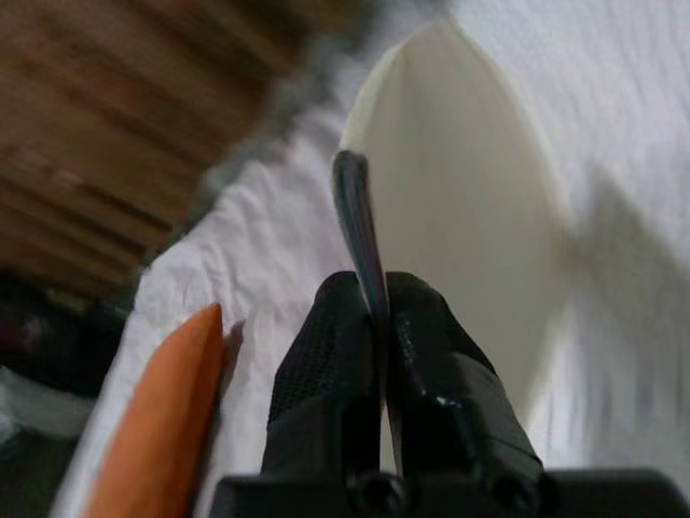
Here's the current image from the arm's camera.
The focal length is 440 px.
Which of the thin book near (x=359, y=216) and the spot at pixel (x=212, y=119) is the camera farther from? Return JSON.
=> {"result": "spot at pixel (x=212, y=119)"}
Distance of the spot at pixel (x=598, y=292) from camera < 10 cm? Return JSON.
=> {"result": false}
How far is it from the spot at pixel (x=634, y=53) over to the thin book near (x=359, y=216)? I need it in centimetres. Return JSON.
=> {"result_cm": 41.6}
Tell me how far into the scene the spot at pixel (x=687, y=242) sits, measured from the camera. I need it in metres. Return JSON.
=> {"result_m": 0.268}
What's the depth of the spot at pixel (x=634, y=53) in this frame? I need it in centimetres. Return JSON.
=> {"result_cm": 36.8}
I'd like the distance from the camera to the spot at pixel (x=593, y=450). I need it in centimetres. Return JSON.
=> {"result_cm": 25.9}
